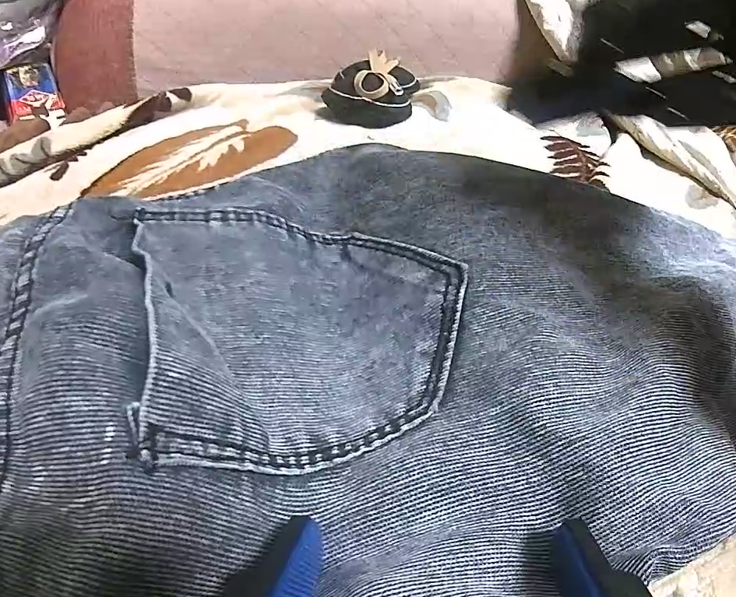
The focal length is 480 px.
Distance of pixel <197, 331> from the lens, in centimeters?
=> approx. 13.7 centimeters
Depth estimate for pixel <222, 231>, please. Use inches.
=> approx. 7.0 inches
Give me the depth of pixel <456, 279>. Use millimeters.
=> approx. 175 millimeters
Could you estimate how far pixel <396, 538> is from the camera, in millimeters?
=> approx. 105 millimeters
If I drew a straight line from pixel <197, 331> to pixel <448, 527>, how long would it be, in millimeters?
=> approx. 90 millimeters
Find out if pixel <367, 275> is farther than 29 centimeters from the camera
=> no
